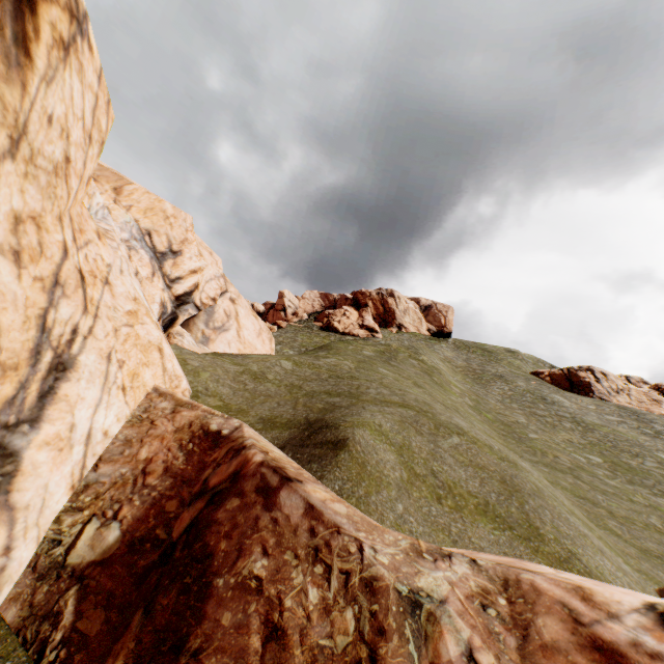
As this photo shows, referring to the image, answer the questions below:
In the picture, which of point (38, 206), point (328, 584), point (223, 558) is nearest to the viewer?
point (328, 584)

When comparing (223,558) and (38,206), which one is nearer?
(223,558)

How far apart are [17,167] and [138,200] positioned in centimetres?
1273

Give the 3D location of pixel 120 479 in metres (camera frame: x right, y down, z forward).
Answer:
(-4.29, 3.00, 6.74)

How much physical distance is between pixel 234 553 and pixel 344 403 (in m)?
8.57

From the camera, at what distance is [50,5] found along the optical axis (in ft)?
14.5

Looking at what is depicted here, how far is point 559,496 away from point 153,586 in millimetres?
11386

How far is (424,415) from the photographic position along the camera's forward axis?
1210 centimetres

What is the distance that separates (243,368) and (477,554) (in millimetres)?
12491

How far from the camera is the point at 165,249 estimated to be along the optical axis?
15703mm

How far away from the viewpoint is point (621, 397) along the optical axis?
46375 mm

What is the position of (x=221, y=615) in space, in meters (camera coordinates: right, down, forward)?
(-1.28, 3.28, 3.83)

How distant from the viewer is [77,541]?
550 cm

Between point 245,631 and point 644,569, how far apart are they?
11256mm

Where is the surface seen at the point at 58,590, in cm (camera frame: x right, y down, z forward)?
(-393, 372, 477)

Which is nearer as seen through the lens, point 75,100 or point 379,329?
point 75,100

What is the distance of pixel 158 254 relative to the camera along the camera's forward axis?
15.4m

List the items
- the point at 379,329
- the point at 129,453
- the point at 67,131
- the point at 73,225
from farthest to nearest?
the point at 379,329, the point at 129,453, the point at 73,225, the point at 67,131

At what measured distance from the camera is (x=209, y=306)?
18.9 meters

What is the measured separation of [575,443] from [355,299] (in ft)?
189

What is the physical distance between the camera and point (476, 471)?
30.8ft

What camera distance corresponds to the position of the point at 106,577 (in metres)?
4.94

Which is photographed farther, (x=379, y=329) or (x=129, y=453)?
(x=379, y=329)
